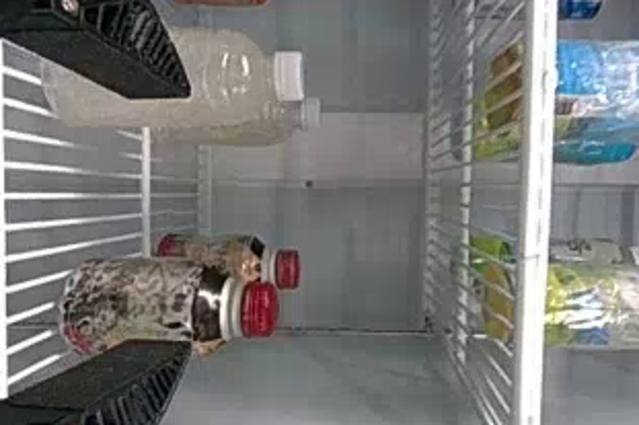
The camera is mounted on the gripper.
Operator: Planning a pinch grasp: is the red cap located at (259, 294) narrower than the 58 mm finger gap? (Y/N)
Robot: Y
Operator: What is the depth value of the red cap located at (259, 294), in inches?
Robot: Approx. 11.4 in
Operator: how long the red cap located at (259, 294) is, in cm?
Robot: Approx. 3.5 cm
